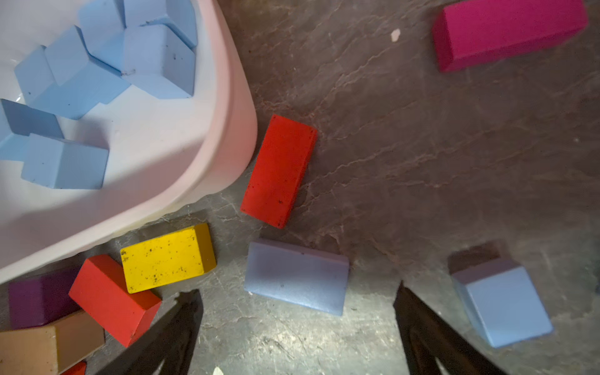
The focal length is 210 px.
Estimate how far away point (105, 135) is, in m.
0.17
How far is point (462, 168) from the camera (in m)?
0.12
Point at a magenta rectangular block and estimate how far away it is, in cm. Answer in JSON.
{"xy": [482, 32], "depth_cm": 11.1}
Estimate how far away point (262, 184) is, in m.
0.13
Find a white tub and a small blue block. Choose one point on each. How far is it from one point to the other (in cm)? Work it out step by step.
White tub: at (182, 145), depth ≈ 15.3 cm
Small blue block: at (63, 164), depth ≈ 14.0 cm
Gap in the image plane ≈ 7.4 cm
Depth gap = 15.3 - 14.0 = 1.3 cm
Total distance = √(gap in the image plane² + depth gap²) = √(7.4² + 1.3²) = 7.5 cm
